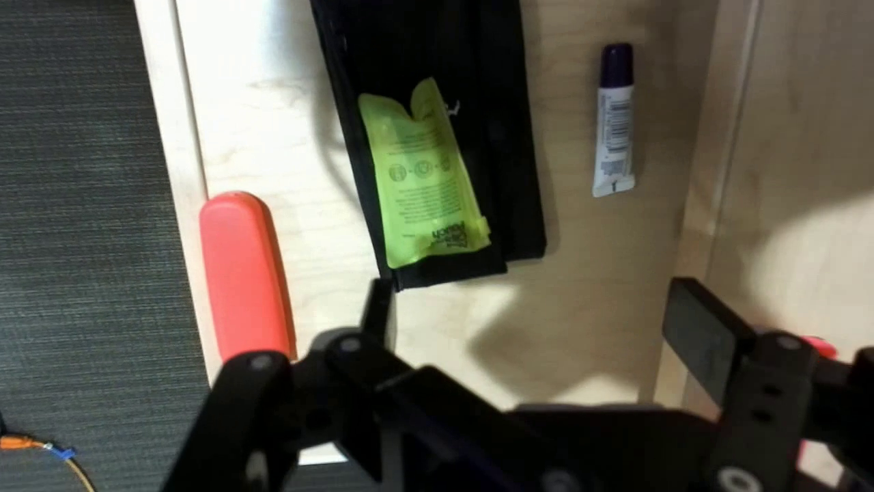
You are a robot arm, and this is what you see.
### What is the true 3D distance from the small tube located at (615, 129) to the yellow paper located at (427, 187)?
109 millimeters.

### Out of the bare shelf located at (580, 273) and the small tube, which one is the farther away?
The bare shelf.

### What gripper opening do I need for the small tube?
19 millimeters.

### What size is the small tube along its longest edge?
83 millimeters.

